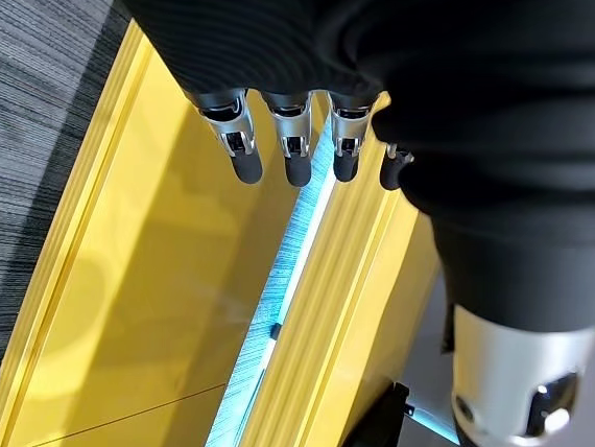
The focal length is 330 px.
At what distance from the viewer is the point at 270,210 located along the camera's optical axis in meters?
0.608

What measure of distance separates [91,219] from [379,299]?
288 millimetres

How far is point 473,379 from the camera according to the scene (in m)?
0.066

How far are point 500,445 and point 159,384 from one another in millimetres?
479

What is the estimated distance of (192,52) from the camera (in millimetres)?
83

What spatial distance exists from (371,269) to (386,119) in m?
0.145

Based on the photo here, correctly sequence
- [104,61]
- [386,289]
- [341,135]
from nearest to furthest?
[341,135]
[386,289]
[104,61]

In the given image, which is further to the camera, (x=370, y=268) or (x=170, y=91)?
(x=170, y=91)

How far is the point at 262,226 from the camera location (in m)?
0.592

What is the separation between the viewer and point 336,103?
130 millimetres

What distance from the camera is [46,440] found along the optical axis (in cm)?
33.3

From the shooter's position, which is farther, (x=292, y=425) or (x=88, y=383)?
(x=88, y=383)

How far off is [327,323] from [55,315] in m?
0.286

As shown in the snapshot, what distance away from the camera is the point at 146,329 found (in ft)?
1.352

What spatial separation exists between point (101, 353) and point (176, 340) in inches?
4.18

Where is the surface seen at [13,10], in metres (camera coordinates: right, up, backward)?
(-0.323, 0.241, -0.405)

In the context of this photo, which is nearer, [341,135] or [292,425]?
[341,135]

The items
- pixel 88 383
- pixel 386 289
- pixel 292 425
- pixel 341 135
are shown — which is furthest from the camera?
pixel 88 383

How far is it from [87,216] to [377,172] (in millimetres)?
288

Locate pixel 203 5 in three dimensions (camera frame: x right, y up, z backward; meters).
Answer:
(-0.018, 0.042, -0.068)

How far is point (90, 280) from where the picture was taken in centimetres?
34.4

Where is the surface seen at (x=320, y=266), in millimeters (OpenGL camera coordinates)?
(15, -27, -200)

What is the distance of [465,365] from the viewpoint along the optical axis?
0.222 ft
